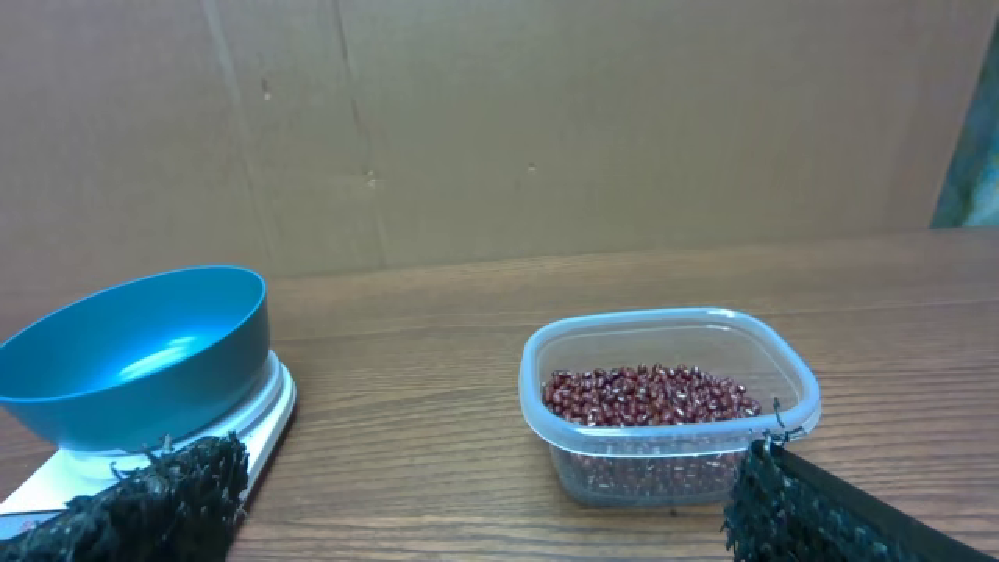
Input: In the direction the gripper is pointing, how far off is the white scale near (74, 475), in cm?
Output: ~17.2 cm.
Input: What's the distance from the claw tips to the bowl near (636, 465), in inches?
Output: ~7.7 in.
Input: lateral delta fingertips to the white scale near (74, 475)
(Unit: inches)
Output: Left 10.9 in.
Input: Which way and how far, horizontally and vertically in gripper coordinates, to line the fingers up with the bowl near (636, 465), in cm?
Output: Right 7.3 cm; down 12.7 cm.
